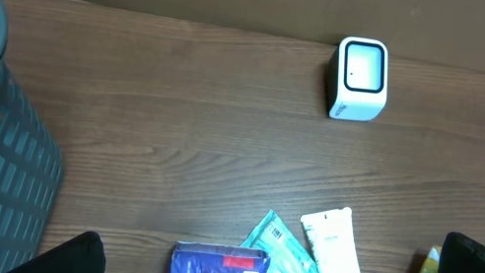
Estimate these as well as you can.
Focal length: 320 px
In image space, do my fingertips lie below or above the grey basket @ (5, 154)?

In the picture, the fingertips are below the grey basket @ (5, 154).

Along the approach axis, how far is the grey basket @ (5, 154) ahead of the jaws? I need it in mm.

Roughly 172 mm.

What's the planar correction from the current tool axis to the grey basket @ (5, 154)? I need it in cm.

The gripper should go 22.9 cm left and 6.4 cm down.

